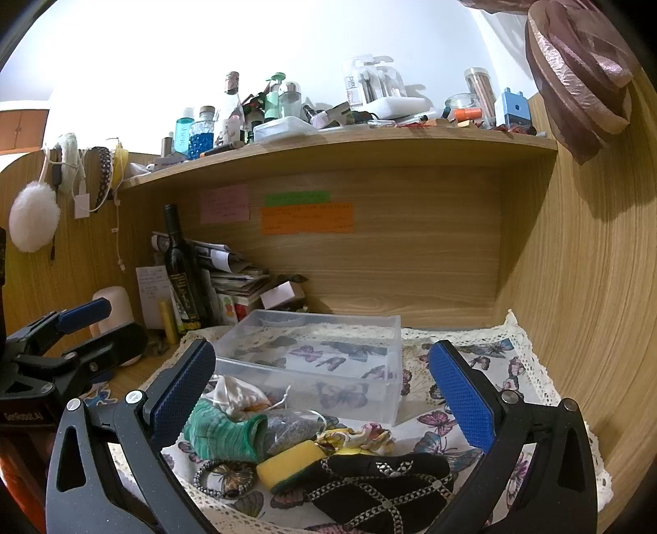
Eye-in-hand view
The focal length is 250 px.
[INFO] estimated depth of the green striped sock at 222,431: 20.3 cm
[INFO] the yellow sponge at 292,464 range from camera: 17.7 cm
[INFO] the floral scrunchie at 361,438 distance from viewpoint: 18.5 cm
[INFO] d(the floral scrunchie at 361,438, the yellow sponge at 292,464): 6.8 cm
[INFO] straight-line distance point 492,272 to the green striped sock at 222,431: 54.8 cm
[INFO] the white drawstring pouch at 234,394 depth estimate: 25.2 cm
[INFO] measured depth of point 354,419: 27.3 cm
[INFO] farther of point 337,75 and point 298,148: Point 337,75
